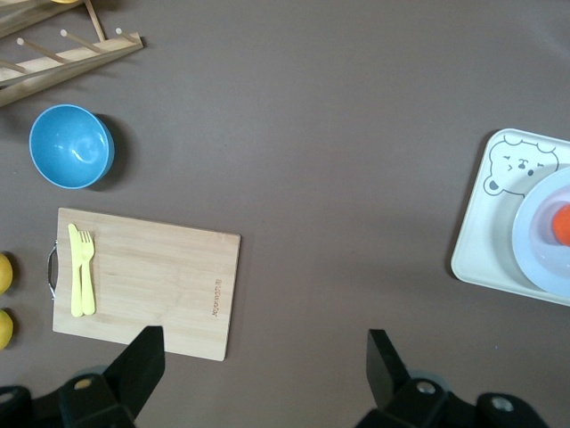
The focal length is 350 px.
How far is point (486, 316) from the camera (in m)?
0.61
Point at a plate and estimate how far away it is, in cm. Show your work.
Pixel: (543, 259)
Endpoints: (541, 181), (541, 288)
Size in pixels = 288 − 181 = 107 px
Physical size ≈ 18.5 cm
Depth = focal length × physical size ÷ size in pixels = 350 × 18.5 ÷ 107 = 60.5 cm
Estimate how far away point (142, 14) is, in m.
0.57
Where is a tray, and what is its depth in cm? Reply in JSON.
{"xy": [519, 158], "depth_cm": 57.1}
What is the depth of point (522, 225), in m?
0.58
